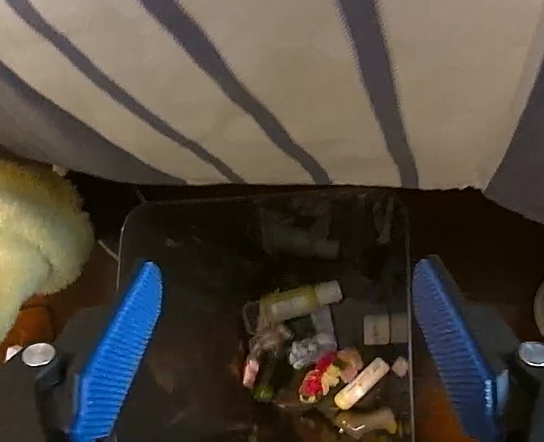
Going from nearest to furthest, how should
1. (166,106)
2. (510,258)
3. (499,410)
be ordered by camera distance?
(499,410) → (166,106) → (510,258)

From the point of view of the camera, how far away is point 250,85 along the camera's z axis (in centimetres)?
14.6

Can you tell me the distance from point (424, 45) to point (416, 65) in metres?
0.011

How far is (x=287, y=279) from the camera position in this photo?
484 mm

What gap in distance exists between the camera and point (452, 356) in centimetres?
8.9

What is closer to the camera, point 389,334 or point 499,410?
point 499,410

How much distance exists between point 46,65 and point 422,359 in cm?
41.0

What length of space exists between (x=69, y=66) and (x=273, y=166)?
121mm

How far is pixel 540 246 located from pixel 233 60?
41.4 centimetres

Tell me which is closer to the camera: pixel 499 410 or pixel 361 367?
pixel 499 410

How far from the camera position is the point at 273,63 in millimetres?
128

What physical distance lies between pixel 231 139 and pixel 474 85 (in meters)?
0.120

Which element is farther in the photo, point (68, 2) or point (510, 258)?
point (510, 258)

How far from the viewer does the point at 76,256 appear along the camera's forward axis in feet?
1.367

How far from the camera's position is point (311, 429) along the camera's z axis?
0.437 meters

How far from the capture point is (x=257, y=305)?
1.595 ft

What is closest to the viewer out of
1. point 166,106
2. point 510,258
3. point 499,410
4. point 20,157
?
point 499,410

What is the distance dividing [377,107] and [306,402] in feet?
1.251

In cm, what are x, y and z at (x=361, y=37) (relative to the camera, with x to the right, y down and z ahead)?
(2.2, -4.5, 10.4)

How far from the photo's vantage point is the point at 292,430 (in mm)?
439

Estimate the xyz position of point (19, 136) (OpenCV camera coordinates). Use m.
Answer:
(-0.181, -0.054, 0.282)

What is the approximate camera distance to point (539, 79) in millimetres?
98

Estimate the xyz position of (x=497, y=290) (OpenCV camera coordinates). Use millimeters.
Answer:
(230, 78, 421)
